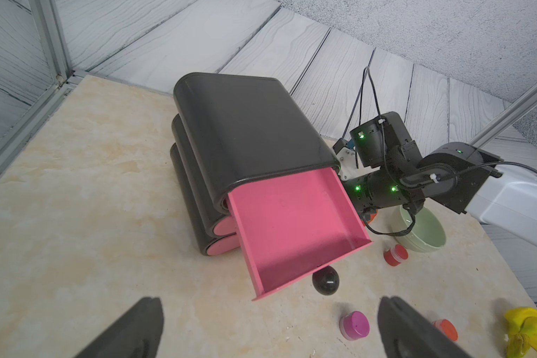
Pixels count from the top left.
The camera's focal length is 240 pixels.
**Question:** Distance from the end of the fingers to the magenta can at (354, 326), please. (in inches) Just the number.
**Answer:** 13

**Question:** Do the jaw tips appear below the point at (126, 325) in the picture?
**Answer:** no

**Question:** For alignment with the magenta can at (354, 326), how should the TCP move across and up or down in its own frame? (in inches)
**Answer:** right 5, then down 10

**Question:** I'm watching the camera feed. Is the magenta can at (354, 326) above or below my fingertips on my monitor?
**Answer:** below

